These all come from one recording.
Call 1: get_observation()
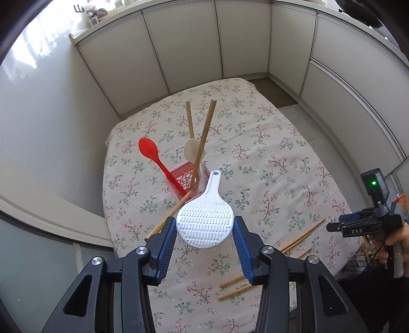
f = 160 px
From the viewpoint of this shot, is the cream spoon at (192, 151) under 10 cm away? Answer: No.
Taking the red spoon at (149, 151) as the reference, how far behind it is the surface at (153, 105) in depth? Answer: ~30.6 cm.
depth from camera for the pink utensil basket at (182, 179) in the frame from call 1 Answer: ~32.3 cm.
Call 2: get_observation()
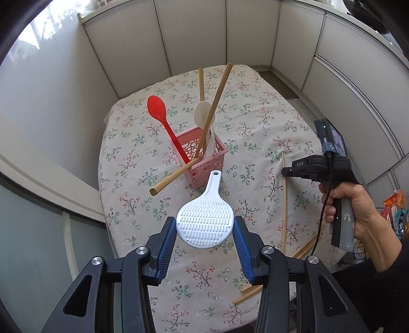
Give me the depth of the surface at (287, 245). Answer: ~27.9 cm.
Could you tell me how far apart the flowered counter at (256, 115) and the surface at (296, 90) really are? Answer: ~84.4 cm.
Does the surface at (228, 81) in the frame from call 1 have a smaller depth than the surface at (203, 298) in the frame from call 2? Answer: No.
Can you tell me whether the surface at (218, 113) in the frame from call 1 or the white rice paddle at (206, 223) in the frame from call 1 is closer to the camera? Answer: The white rice paddle at (206, 223) in the frame from call 1.
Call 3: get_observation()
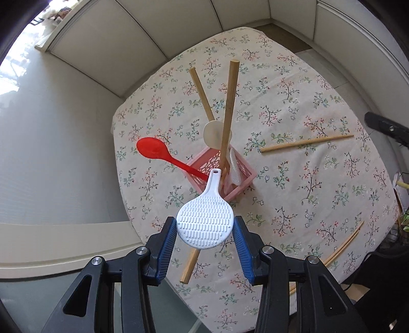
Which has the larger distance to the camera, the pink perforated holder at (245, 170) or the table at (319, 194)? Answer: The table.
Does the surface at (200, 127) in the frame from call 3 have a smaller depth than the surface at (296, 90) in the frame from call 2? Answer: Yes.
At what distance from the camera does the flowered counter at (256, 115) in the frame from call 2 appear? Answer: ~41.8 cm.
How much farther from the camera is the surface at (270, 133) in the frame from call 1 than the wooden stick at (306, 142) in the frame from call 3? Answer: 16.2 cm.
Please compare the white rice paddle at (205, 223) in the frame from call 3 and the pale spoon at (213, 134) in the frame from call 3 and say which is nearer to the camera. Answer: The white rice paddle.
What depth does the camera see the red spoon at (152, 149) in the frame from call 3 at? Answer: ~17.3 cm.
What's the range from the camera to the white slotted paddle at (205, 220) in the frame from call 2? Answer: ~12.2 cm.
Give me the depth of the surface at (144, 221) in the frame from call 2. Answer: ~31.3 cm.
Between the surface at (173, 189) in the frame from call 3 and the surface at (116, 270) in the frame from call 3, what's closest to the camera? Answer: The surface at (116, 270) in the frame from call 3.
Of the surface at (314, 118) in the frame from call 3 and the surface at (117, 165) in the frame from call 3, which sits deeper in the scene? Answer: The surface at (117, 165) in the frame from call 3.
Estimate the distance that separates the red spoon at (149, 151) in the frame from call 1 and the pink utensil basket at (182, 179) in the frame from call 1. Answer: ~10.2 cm.
